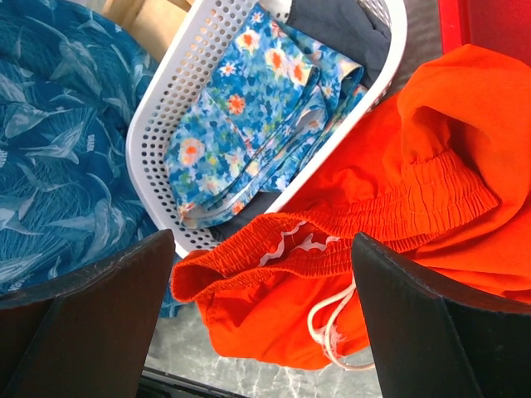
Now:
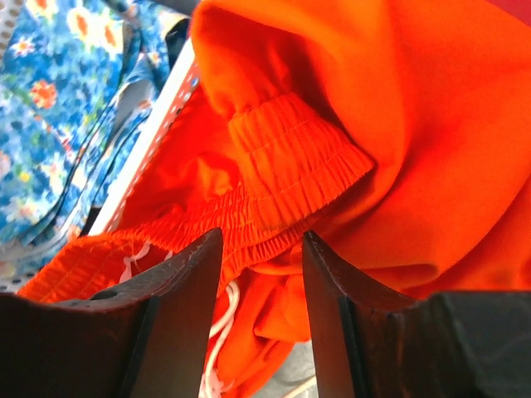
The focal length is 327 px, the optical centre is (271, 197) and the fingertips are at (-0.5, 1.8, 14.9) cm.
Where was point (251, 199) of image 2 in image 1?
[411, 211]
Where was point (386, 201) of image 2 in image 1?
[502, 229]
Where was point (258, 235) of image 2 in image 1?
[394, 234]
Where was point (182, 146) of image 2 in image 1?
[338, 159]
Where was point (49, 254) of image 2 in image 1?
[217, 218]
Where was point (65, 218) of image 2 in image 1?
[234, 195]
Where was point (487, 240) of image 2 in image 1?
out of view
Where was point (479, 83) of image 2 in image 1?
out of view
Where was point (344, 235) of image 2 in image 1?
[464, 246]
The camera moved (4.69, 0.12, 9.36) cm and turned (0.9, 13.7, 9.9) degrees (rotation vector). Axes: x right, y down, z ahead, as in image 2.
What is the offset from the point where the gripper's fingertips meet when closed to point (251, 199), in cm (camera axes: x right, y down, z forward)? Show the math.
Same point in image 1: (411, 211)
Lens distortion: small
Without the rotation = (411, 211) rotated by (-0.9, -13.7, -9.9) degrees = (327, 199)
Disparity in x = 327 - 251 = 76 px
Pixels from centre = 327 - 271 = 56 px
Depth = (focal length * move right - pixels from centre * move ahead) / disparity = (327 * 4.69 - 56 * 9.36) / 76 = (1533.63 - 524.16) / 76 = 1009.47 / 76 = 13.3 cm
Right of the camera = (x - centre x) * depth / focal length = (251 - 271) * 13.3 / 327 = -0.8 cm
Down from the camera = (y - centre y) * depth / focal length = (199 - 197) * 13.3 / 327 = 0.1 cm
Offset = (right, down, depth) - fingertips = (-0.8, 0.1, 13.3) - (-0.5, 1.8, 14.9) = (-0.3, -1.7, -1.6) cm
Between the fingers? no
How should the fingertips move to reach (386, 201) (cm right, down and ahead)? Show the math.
Same point in image 1: (502, 229)
Lens distortion: small, but the point shifts too little to triangulate reliably
Depth: about 15.0 cm
Right of the camera = (x - centre x) * depth / focal length = (386 - 271) * 15.0 / 327 = 5.3 cm
Down from the camera = (y - centre y) * depth / focal length = (201 - 197) * 15.0 / 327 = 0.2 cm
Offset = (right, down, depth) - fingertips = (5.3, 0.2, 15.0) - (-0.5, 1.8, 14.9) = (5.8, -1.6, 0.1) cm
Between the fingers? no
